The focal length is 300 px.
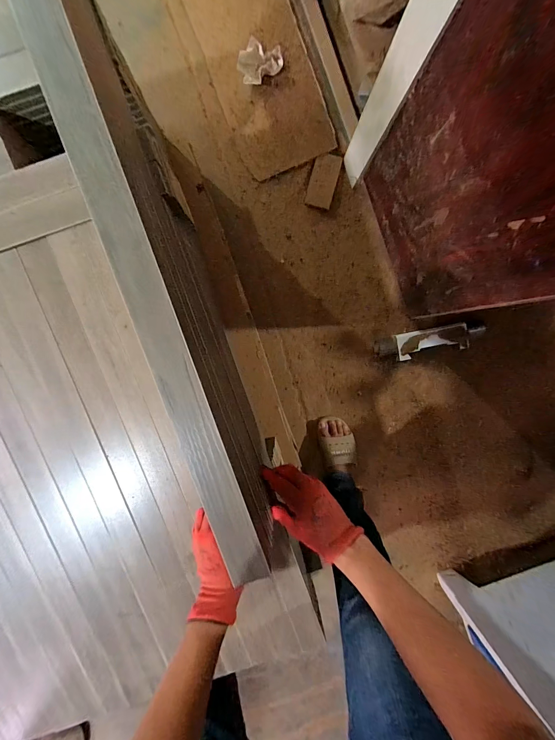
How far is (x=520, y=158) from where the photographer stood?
1.267 feet

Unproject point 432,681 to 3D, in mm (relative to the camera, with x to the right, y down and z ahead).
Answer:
(171, 343, 331)

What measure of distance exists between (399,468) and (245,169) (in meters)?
1.012

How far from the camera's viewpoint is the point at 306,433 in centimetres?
94.4

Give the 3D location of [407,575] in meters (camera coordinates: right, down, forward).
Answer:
(0.438, 0.693, 1.019)

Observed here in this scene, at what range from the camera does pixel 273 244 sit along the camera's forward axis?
34.44 inches

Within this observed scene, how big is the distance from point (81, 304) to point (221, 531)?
383mm

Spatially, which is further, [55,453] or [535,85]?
[55,453]

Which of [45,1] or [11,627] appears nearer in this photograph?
[45,1]

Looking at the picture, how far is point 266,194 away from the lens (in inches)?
33.91

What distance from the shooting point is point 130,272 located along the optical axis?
0.995ft

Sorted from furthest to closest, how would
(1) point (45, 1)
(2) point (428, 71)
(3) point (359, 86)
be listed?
(3) point (359, 86) > (2) point (428, 71) > (1) point (45, 1)

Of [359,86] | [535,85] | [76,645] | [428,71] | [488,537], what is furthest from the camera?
[488,537]

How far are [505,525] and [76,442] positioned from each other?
4.166 feet

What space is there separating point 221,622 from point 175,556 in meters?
0.144

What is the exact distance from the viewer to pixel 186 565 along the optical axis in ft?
1.658

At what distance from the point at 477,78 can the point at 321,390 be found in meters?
0.702

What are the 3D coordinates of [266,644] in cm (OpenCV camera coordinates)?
(-1.8, 47.6, 52.3)

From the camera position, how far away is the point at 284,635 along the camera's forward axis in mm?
523

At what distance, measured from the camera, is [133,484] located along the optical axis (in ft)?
1.604

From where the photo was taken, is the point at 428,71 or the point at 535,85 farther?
the point at 428,71

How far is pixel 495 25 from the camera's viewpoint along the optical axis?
357 mm

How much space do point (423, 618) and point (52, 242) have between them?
2.289 feet
